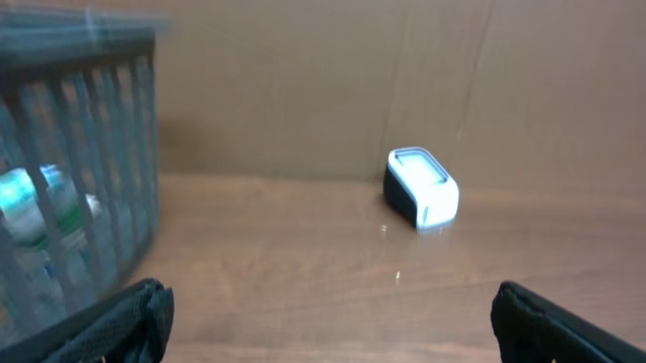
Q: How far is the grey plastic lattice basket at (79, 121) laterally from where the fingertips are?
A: 182 millimetres to the left.
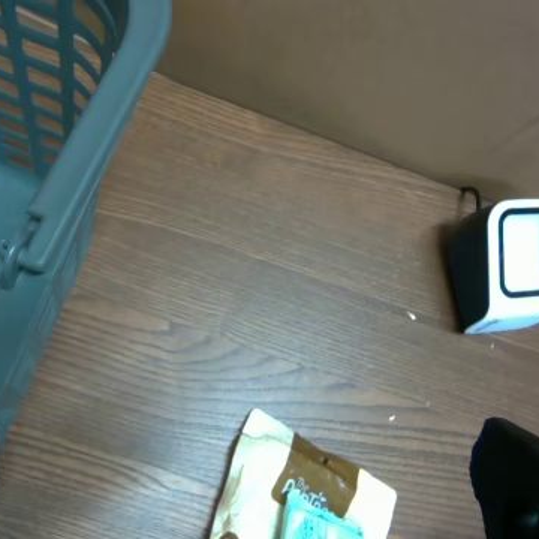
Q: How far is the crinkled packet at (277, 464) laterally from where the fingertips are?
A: 47 millimetres to the right.
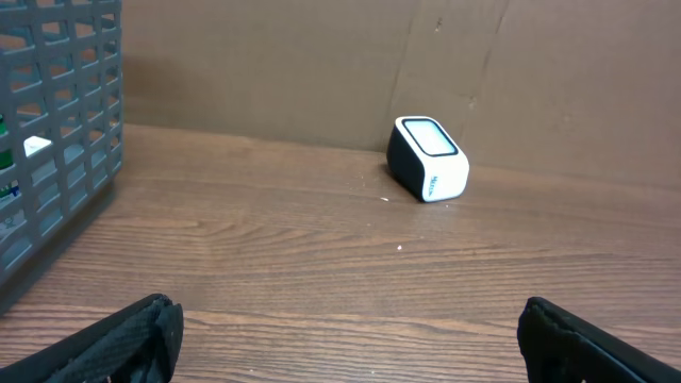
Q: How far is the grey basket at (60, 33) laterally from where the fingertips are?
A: 198 millimetres to the left.
